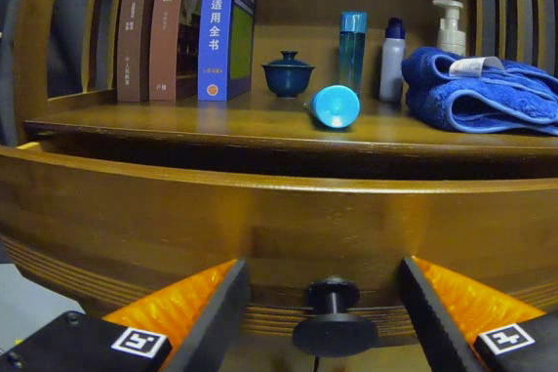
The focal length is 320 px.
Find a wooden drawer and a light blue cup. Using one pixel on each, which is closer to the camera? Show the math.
Wooden drawer: at (317, 218), depth ~ 13.5 cm
Light blue cup: at (335, 106), depth ~ 22.3 cm
Compare the depths: 13.5 < 22.3
Answer: wooden drawer
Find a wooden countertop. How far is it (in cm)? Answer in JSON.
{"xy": [179, 127], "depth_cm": 20.7}
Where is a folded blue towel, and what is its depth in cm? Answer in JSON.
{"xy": [492, 95], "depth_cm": 23.8}
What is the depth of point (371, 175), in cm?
20.5
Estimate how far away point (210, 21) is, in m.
0.34
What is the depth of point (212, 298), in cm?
10.3
